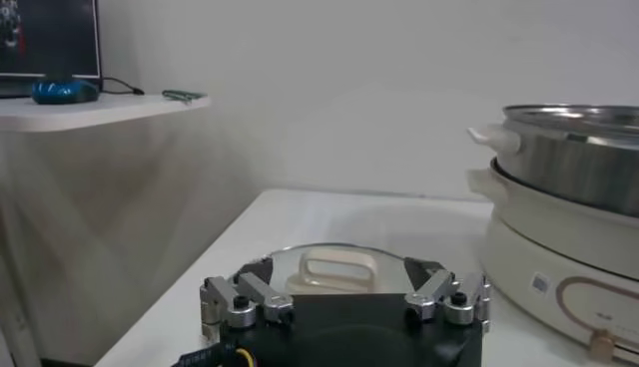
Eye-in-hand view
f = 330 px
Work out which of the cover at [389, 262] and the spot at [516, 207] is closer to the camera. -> the spot at [516, 207]
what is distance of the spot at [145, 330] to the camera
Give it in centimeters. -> 34.5cm
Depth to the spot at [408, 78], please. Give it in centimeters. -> 66.1cm
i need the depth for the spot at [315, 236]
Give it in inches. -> 22.0in
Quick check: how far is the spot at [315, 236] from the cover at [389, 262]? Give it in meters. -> 0.140m
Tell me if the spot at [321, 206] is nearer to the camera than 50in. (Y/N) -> Y
